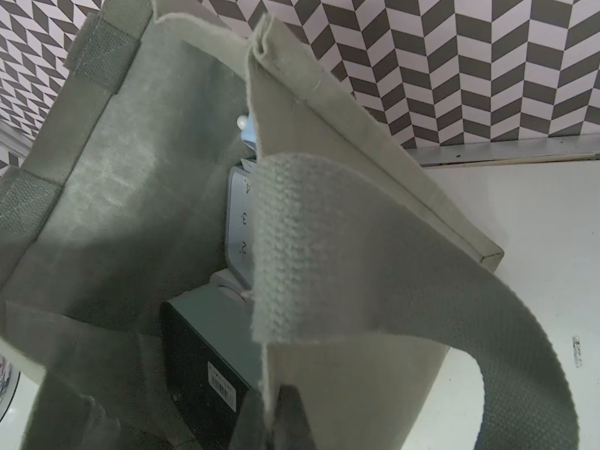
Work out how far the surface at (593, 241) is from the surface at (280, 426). roughly 37.9 cm
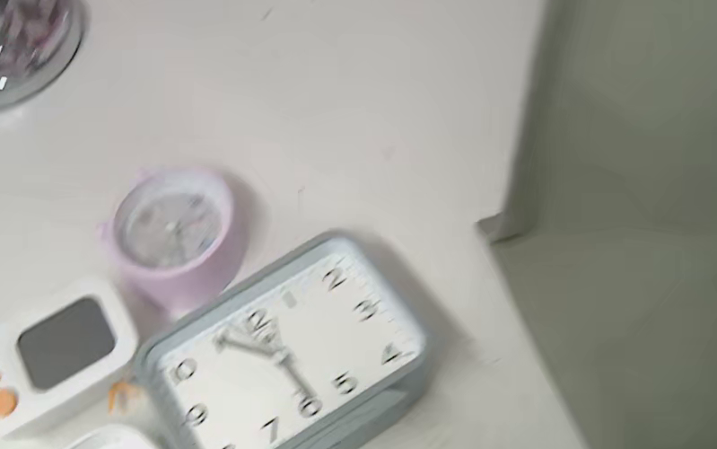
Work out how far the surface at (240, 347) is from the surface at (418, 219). roughly 15.0 cm
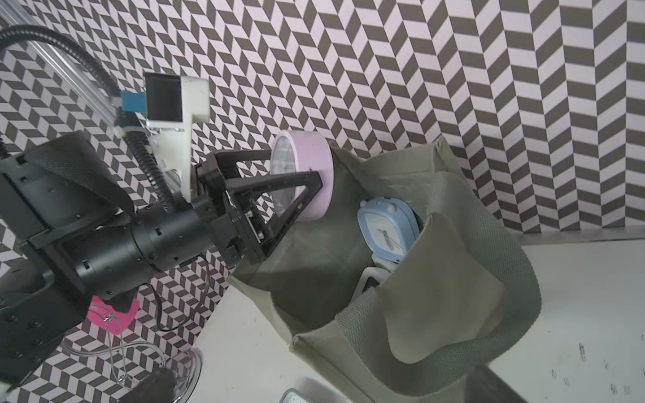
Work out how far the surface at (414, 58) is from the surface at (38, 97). roughly 77.8 cm
